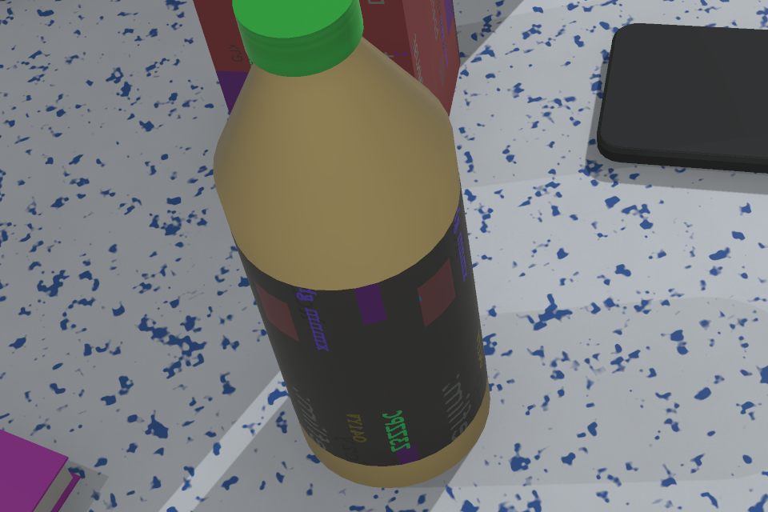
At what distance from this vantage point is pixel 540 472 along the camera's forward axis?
465 mm

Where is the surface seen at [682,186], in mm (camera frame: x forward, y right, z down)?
(529, 111, -26)

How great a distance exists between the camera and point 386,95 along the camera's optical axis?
35.9cm

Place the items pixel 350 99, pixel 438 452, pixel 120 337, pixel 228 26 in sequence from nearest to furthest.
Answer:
pixel 350 99 < pixel 438 452 < pixel 228 26 < pixel 120 337

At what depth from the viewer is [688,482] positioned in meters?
0.456

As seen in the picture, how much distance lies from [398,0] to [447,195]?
4.31 inches

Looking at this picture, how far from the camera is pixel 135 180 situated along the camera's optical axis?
0.567 meters

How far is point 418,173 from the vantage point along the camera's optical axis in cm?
36.7

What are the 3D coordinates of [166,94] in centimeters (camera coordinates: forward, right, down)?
(59.4, -9.1, -6.7)

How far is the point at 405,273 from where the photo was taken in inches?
15.04

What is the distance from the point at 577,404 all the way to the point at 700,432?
4.2 cm

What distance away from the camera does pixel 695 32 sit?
1.850 feet

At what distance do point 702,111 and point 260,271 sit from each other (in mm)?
224

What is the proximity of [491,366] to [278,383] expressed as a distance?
0.246ft

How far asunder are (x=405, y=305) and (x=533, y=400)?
0.107 m

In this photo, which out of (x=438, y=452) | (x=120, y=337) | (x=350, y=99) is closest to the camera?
(x=350, y=99)

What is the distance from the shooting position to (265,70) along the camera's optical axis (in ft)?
1.127

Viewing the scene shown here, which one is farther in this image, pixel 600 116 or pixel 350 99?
pixel 600 116

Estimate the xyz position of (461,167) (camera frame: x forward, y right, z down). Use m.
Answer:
(0.549, 0.030, -0.034)

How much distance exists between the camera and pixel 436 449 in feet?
1.497

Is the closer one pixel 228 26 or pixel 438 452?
pixel 438 452

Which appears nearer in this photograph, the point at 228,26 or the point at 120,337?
the point at 228,26

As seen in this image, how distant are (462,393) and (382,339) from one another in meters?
0.056
